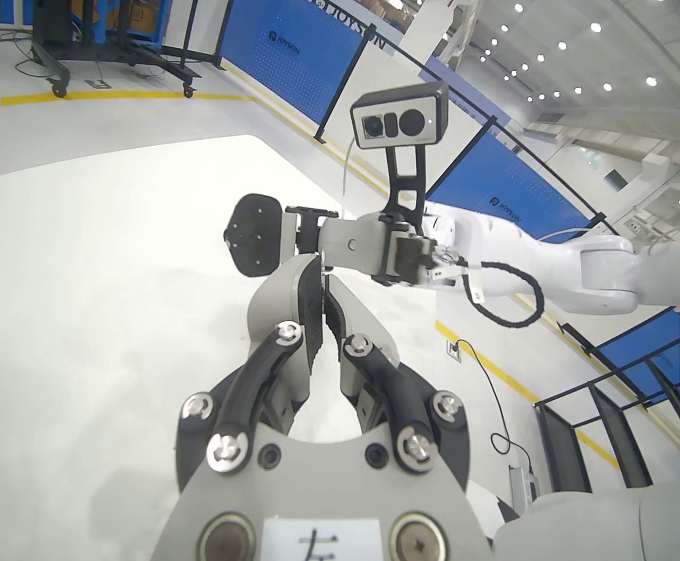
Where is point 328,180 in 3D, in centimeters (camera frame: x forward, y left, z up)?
(238.8, 1.6, 94.3)

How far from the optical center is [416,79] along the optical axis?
2.359m

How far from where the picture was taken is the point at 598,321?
3014 mm

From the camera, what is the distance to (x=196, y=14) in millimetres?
2207

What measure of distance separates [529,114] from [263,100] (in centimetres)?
532.0

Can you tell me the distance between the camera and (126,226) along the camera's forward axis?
0.935 feet

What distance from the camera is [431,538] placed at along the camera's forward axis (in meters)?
0.047

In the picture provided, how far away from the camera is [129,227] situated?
28.6 centimetres

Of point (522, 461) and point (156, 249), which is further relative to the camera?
point (522, 461)

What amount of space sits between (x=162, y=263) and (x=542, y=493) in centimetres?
205.6

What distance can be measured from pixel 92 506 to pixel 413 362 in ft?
1.269

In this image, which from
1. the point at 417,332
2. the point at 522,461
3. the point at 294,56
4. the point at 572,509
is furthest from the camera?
the point at 294,56

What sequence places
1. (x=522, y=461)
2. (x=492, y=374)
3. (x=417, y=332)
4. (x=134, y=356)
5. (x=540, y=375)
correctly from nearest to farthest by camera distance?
(x=134, y=356), (x=417, y=332), (x=522, y=461), (x=492, y=374), (x=540, y=375)

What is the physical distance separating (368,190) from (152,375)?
9.411ft

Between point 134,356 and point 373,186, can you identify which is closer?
point 134,356

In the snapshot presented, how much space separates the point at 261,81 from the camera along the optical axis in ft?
9.135

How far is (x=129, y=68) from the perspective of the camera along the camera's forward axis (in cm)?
187.1

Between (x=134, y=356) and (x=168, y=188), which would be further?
(x=168, y=188)

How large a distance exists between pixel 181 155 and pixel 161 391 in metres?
0.377

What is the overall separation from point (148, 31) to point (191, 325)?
328.1 centimetres

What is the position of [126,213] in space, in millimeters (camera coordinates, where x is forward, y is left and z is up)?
(295, 245, 81)

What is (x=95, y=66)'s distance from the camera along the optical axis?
65.13 inches

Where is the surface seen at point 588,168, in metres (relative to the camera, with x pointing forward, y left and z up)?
(3.447, -3.821, 1.656)
